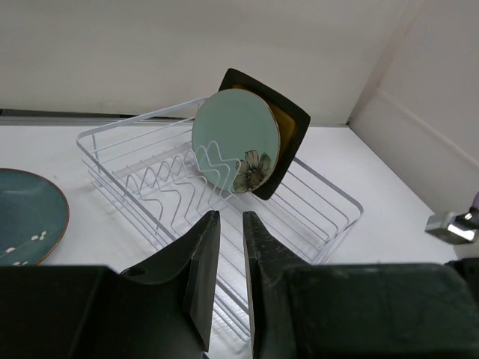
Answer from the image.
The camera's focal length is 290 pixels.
Would rotating the camera to the left push the round teal plate at (26, 217) further from the centre of view? no
Would rotating the camera to the right push the round teal plate at (26, 217) further from the centre of view? yes
